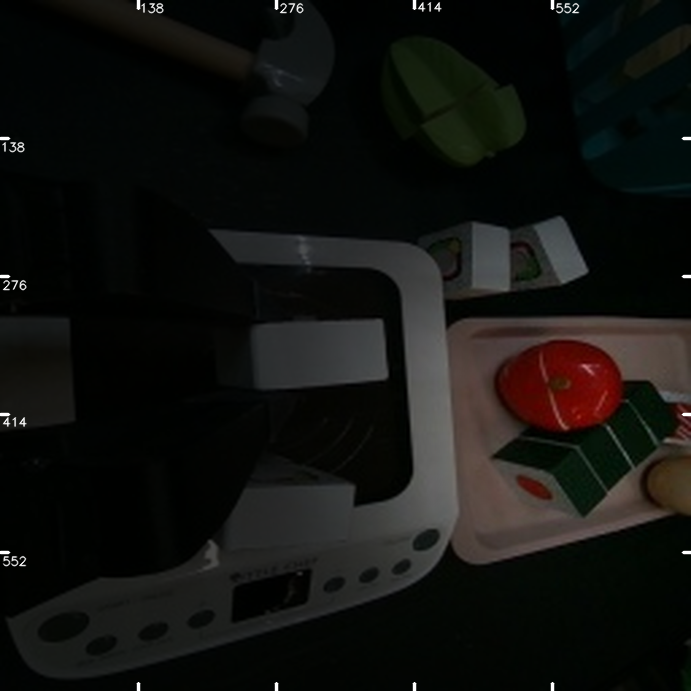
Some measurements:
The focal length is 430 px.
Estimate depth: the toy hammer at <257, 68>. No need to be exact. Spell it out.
Twenty centimetres
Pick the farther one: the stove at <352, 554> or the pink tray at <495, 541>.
The pink tray
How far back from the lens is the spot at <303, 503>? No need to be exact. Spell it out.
Fifteen centimetres
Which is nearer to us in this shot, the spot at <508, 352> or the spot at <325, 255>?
The spot at <325, 255>
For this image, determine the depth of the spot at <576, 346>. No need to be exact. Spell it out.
Twenty-three centimetres
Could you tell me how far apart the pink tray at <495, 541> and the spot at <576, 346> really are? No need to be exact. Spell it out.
Twelve centimetres
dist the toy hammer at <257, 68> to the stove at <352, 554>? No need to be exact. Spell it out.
Twenty-three centimetres
